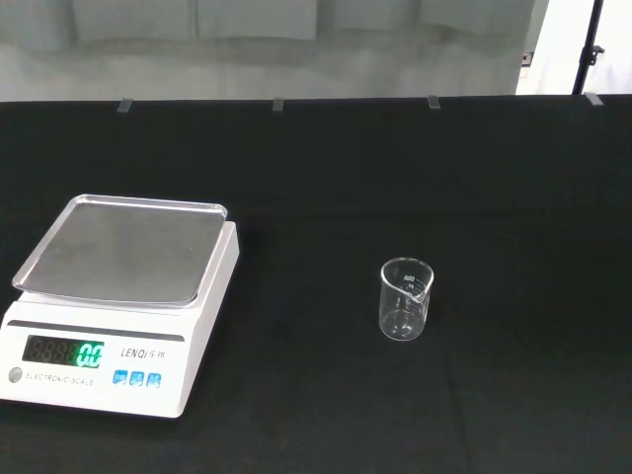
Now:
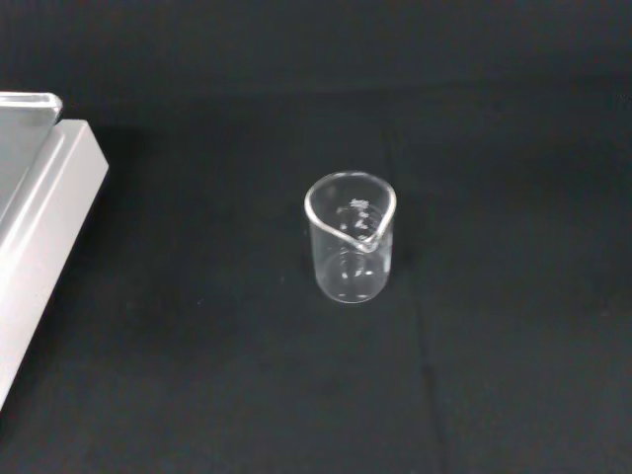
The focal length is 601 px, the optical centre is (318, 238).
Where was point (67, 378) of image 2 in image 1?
[229, 374]
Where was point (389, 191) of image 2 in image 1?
[430, 270]
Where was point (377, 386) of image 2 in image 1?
[421, 388]
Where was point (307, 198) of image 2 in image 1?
[382, 270]
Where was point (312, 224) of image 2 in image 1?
[384, 286]
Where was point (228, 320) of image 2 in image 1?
[325, 346]
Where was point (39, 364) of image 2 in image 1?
[209, 366]
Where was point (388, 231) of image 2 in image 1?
[428, 294]
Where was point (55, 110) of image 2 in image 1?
[222, 214]
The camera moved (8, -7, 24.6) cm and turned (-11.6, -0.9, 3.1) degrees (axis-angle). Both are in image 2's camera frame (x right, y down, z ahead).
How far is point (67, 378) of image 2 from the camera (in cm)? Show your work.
Match in image 1: (229, 374)
Lens distortion: small
Without the rotation = (229, 374) rotated by (11.6, 0.9, -3.1) degrees = (245, 254)
Shift in x = 245 - 67 = 178 px
Pixels from centre = 245 - 318 = -73 px
Depth = (focal length × move right - pixels from centre × move ahead) / shift = (601 × 8 - (-73) × 24.6) / 178 = (4808 - (-1795.8)) / 178 = 6603.8 / 178 = 37.1 cm
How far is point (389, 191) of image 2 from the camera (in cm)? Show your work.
Match in image 1: (430, 270)
Lens distortion: small
Without the rotation = (430, 270) rotated by (11.6, 0.9, -3.1) degrees = (439, 141)
Shift in x = 439 - 389 = 50 px
Pixels from centre = 439 - 318 = 121 px
Depth = (focal length × move right - pixels from centre × move ahead) / shift = (601 × 8 - 121 × 24.6) / 50 = (4808 - 2976.6) / 50 = 1831.4 / 50 = 36.6 cm
